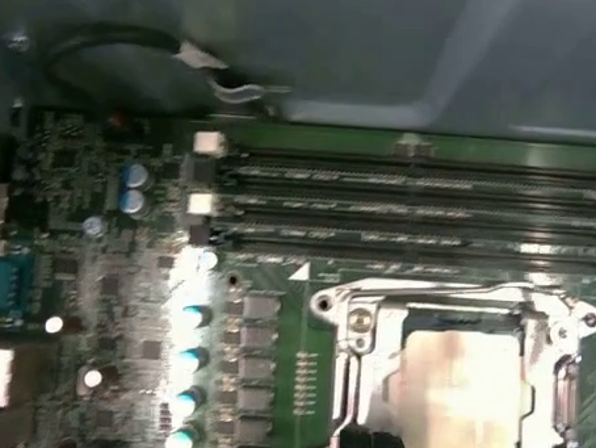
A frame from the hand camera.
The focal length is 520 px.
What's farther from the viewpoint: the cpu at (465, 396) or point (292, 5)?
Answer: The cpu at (465, 396).
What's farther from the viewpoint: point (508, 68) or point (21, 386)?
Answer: Point (21, 386).
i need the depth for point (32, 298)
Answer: 18.8 cm.
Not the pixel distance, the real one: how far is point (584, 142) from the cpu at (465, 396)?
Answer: 10.2 cm.
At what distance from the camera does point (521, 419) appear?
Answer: 16.6 cm.
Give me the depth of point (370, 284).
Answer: 18.2 cm.
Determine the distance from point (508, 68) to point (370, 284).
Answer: 8.3 cm.
